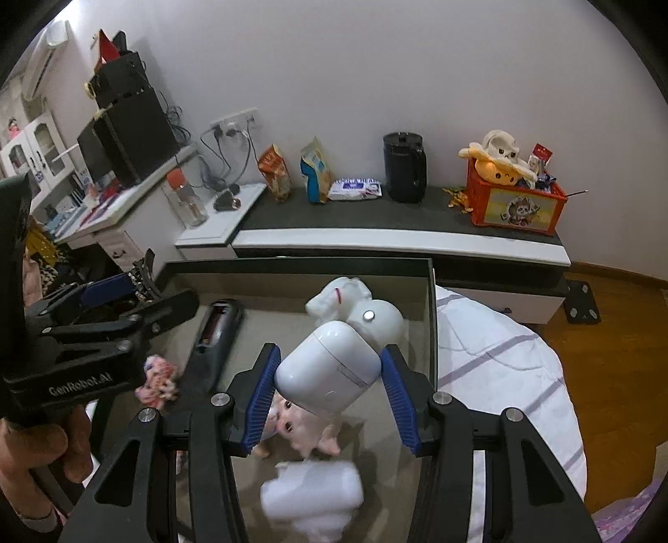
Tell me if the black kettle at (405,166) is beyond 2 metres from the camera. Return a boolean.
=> false
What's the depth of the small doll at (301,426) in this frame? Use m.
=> approximately 0.132 metres
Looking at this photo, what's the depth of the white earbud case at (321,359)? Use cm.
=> approximately 9.6 centimetres
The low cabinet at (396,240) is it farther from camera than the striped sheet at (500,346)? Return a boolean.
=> true
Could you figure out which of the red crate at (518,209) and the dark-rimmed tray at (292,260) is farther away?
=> the red crate
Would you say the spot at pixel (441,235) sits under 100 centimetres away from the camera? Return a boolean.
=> true
